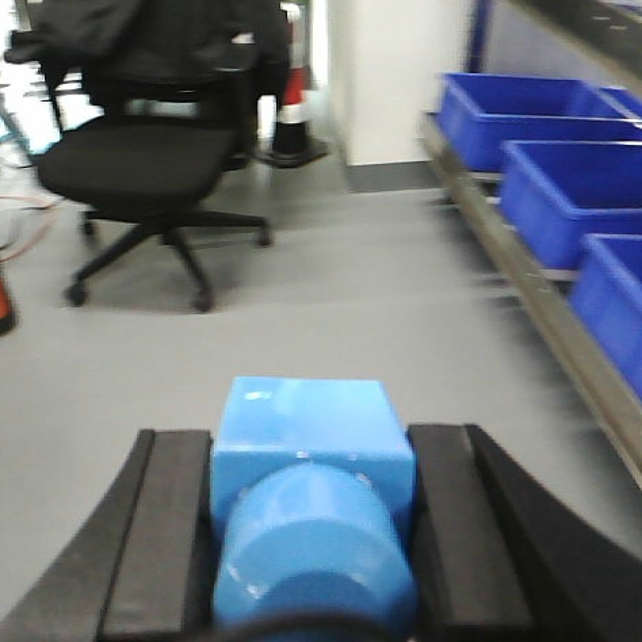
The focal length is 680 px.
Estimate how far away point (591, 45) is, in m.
1.217
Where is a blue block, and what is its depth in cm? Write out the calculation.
Pixel: (313, 424)
Opposite edges: (213, 458), (413, 459)
Span in pixels = √((413 − 213)² + (459 − 458)²) = 200 px
True span ≈ 3.0 cm
Distance from the camera = focal length × true span / span in pixels = 680 × 3.0 / 200 = 10.2 cm
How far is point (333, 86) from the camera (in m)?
2.520
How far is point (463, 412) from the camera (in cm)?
158.9
